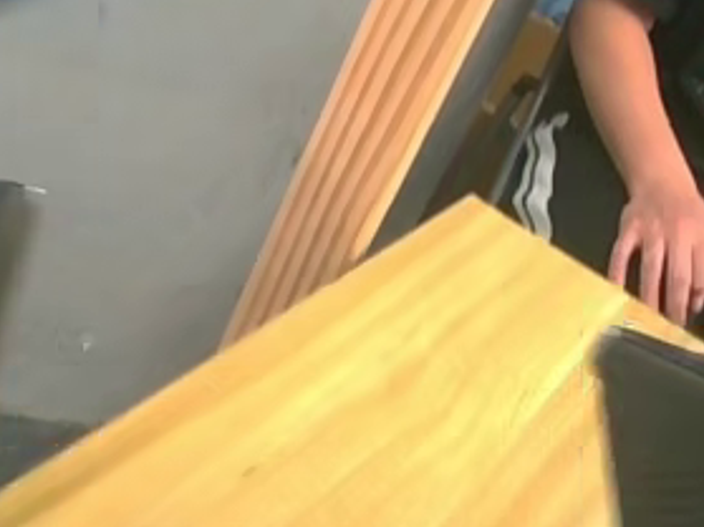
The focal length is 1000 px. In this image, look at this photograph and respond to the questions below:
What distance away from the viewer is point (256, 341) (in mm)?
382

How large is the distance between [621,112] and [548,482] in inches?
26.98

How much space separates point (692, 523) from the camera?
0.299 feet

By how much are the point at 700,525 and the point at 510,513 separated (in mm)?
245

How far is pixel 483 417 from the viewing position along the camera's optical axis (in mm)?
363

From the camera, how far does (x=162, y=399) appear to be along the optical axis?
1.142 ft

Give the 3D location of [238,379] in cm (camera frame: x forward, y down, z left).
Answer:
(36.2, 4.2, 4.2)

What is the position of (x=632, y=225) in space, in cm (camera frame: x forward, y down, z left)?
(91.7, -3.5, -25.1)

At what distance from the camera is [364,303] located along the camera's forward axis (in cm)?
41.4

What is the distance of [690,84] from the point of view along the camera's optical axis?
977 millimetres

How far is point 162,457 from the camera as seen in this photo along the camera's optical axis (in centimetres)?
32.7

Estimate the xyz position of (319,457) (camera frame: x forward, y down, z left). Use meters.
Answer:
(0.333, 0.065, 0.011)

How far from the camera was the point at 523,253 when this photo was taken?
1.557 ft

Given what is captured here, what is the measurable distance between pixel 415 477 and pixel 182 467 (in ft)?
0.251

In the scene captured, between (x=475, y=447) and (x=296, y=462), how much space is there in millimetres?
64

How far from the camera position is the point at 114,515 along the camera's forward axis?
305mm
